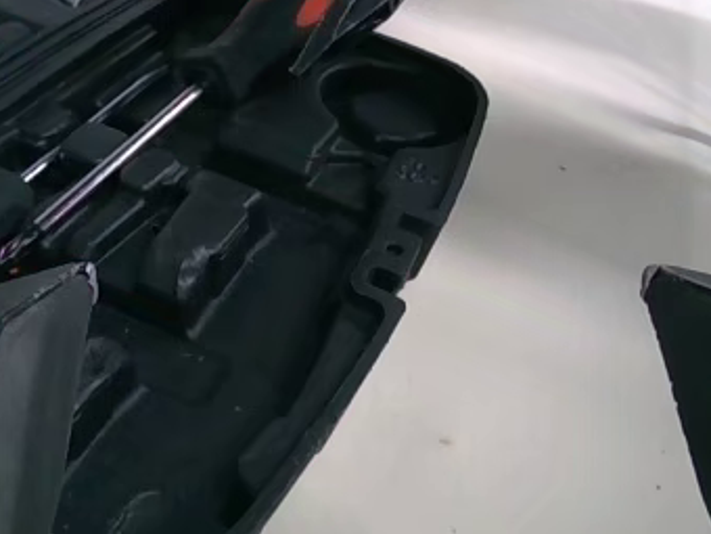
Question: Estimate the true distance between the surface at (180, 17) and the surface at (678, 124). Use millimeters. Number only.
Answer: 217

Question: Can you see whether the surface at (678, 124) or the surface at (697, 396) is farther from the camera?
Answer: surface at (678, 124)

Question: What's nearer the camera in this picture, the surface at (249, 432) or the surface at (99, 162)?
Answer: surface at (249, 432)

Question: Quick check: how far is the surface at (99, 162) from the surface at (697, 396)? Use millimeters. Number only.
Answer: 194

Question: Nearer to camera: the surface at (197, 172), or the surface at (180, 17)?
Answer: surface at (197, 172)

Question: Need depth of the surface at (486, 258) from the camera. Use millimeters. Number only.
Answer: 275

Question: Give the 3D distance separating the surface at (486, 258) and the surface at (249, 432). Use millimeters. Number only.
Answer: 110

